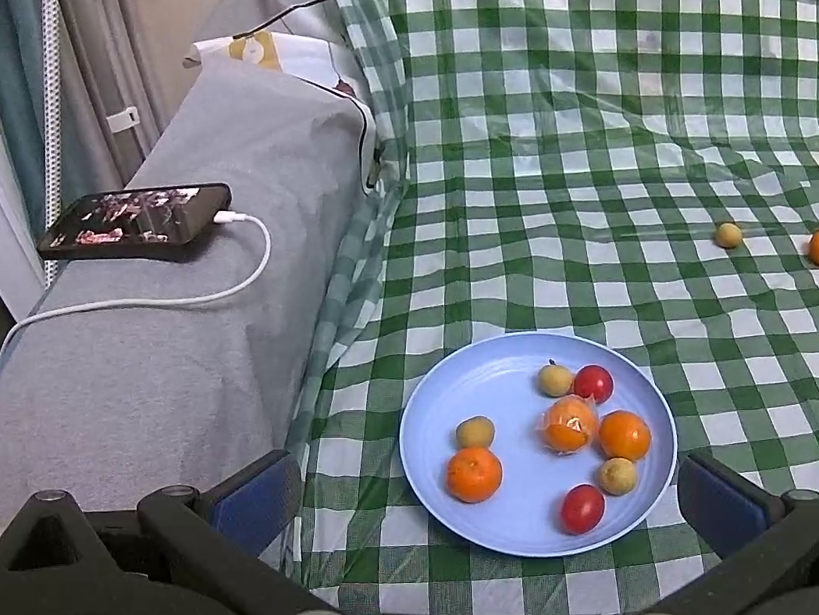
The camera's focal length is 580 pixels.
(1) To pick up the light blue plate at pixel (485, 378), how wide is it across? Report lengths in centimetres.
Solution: Best guess: 19.7 centimetres.
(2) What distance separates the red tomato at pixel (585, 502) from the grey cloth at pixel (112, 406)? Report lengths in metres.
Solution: Roughly 0.293 metres.
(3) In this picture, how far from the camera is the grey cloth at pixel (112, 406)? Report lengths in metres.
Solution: About 0.268 metres from the camera.
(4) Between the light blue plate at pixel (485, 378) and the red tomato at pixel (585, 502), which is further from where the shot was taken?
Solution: It's the light blue plate.
